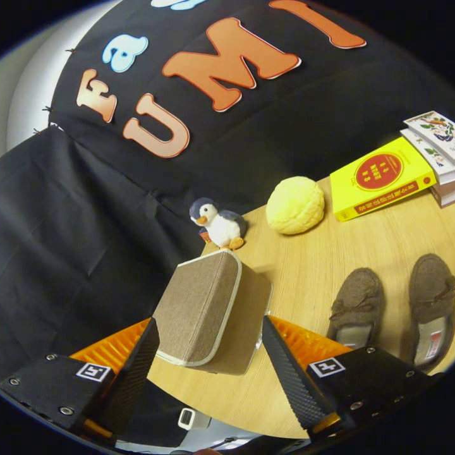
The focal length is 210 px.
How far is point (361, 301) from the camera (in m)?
0.222
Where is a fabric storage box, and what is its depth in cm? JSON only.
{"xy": [203, 309], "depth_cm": 30.9}
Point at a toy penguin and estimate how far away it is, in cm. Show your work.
Pixel: (219, 224)
Edge pixels: (189, 210), (244, 238)
Apparent size = sqrt((244 - 189)^2 + (238 - 210)^2) = 62 px
True size ≈ 20.7 cm
Depth = focal length * true size / apparent size = 210 * 20.7 / 62 = 70.1 cm
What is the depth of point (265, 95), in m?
0.452
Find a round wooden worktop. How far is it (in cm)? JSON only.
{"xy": [355, 253], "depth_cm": 34.4}
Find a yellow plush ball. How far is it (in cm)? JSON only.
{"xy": [295, 205], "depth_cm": 44.6}
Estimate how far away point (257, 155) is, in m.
0.659
